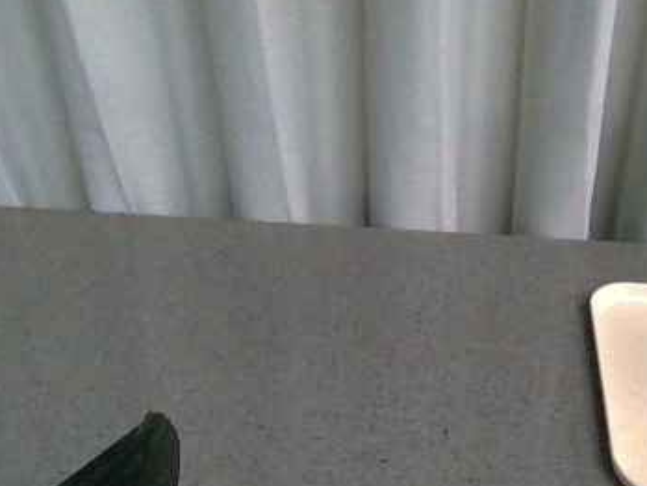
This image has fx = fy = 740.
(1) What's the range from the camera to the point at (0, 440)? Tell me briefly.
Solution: Roughly 45.5 cm.
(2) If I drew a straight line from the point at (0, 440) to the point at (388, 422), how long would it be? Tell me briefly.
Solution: Somewhere around 23.1 cm.
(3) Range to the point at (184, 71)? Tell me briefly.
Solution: I'd estimate 67.8 cm.
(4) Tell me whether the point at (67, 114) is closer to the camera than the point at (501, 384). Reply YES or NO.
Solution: NO
